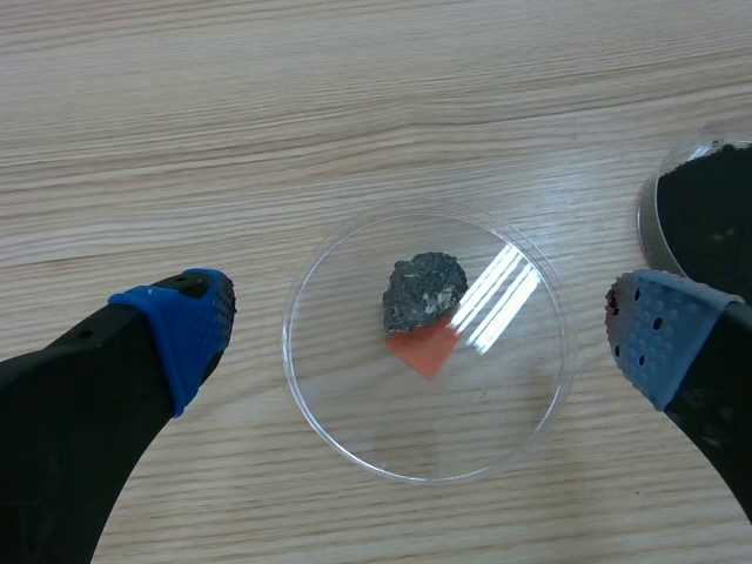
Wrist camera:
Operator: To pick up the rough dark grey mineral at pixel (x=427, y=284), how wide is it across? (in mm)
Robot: 29 mm
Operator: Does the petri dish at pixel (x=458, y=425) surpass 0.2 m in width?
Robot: no
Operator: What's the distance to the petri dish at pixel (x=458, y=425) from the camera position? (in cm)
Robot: 14.8 cm
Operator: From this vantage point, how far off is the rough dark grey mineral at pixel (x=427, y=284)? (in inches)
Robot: 6.0 in
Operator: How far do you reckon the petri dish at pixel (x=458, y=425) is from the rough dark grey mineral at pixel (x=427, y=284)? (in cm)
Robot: 4.7 cm
